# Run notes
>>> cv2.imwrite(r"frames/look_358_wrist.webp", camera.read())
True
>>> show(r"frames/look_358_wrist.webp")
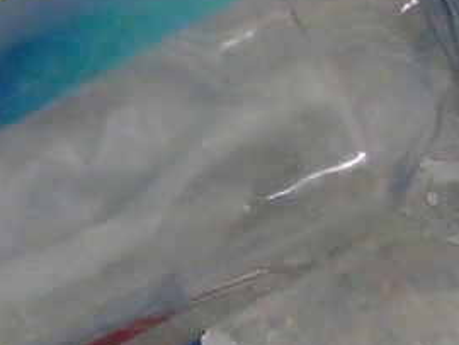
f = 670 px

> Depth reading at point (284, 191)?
around 9.6 cm
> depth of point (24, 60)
around 9.6 cm
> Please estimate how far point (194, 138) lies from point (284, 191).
around 1.5 cm
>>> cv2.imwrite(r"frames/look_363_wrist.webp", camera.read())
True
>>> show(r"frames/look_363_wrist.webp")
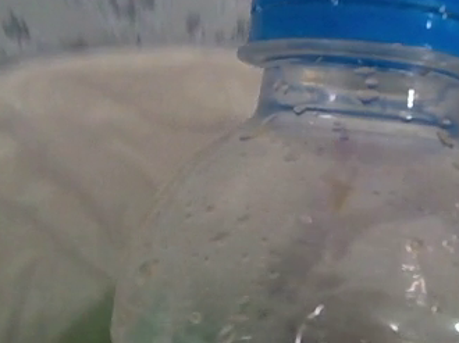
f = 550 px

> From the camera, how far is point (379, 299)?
around 5.9 cm
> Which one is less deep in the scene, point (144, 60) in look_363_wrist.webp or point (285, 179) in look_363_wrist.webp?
point (285, 179) in look_363_wrist.webp
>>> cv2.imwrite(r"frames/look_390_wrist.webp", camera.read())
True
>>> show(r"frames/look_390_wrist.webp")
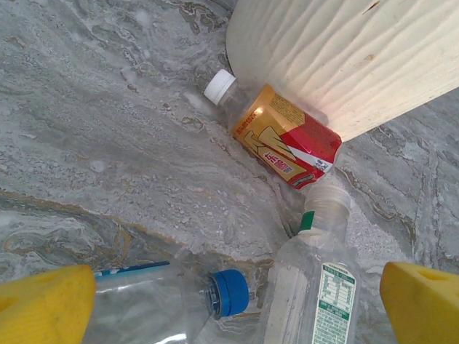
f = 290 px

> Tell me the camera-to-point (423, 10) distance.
around 16.8 cm
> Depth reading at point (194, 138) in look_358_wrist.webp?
around 9.3 cm
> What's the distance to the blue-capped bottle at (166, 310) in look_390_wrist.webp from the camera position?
around 21.1 cm
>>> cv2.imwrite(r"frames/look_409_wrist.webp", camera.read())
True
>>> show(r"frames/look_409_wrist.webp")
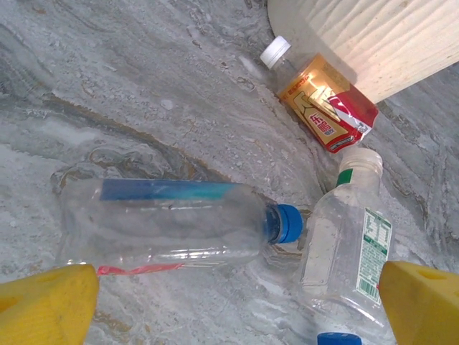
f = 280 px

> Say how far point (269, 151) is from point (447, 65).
around 18.4 cm
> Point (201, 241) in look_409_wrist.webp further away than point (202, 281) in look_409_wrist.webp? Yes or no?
no
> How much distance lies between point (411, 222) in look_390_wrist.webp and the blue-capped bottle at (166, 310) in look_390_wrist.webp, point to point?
around 30.9 cm
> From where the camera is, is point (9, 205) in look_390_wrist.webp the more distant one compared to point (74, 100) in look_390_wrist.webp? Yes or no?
no
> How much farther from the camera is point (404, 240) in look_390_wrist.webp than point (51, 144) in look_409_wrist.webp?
14.0 cm
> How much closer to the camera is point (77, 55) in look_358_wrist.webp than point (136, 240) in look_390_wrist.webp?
12.5 cm
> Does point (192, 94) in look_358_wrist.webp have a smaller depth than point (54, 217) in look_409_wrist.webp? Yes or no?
yes
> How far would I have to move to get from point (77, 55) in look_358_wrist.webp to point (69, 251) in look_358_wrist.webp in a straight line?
around 2.7 cm
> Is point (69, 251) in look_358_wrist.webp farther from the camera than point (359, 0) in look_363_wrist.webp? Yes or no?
yes
